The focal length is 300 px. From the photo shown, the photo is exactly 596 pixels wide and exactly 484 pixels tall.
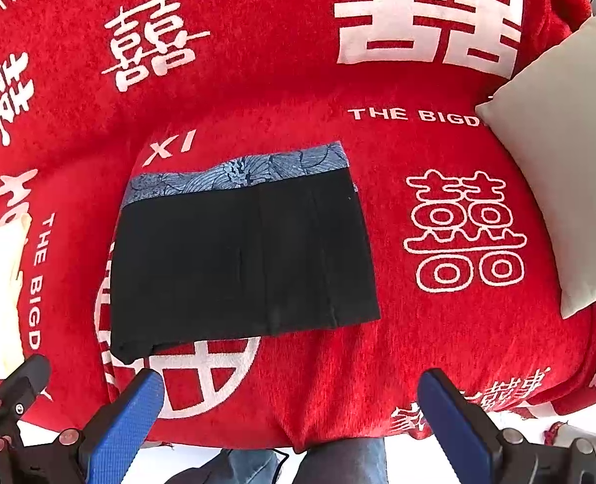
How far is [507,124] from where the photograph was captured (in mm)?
388

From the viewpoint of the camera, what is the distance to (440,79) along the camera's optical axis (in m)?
0.433

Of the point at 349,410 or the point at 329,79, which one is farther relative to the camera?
the point at 329,79

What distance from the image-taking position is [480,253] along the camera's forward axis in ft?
1.116

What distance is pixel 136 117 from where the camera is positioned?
0.456 meters

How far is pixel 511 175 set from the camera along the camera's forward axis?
0.386 metres

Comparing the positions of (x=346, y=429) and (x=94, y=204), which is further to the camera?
(x=94, y=204)

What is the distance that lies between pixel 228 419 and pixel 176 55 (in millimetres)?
507

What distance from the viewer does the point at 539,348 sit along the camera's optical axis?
0.299 meters

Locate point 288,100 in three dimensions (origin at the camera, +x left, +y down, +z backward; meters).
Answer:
(0.015, -0.237, -0.470)

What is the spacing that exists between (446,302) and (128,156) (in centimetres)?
57.6

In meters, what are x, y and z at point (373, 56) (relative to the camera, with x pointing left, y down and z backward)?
(-0.117, -0.295, -0.404)

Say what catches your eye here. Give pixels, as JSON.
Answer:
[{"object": "white cushion", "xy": [594, 156]}]

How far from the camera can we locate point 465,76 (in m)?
0.420

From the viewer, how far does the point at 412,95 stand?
17.92 inches

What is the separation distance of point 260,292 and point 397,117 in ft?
1.162

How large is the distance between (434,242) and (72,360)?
546mm
